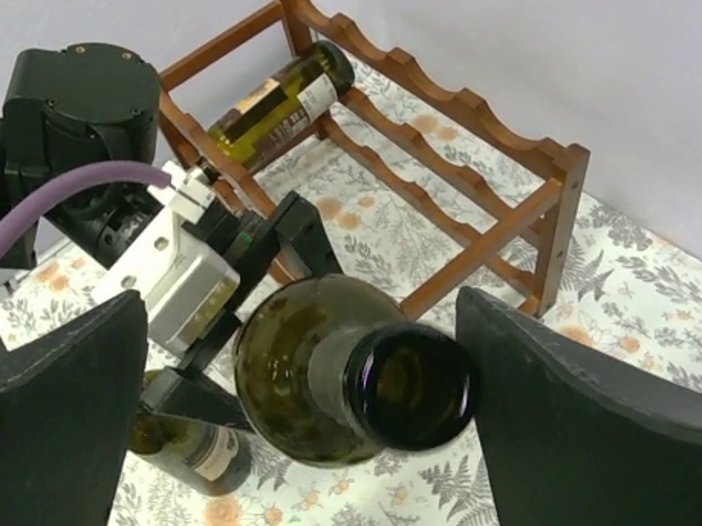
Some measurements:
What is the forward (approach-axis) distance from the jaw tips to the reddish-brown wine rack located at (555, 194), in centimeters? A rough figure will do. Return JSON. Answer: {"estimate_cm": 26}
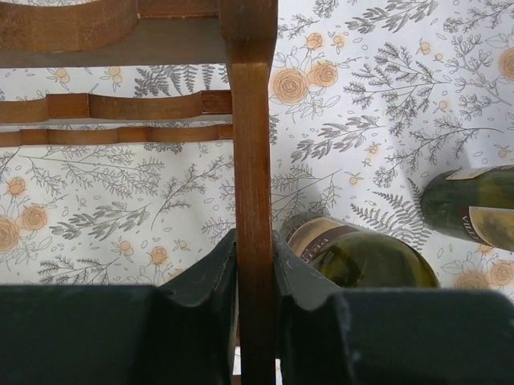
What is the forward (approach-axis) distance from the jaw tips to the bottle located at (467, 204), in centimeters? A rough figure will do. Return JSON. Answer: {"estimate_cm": 9}
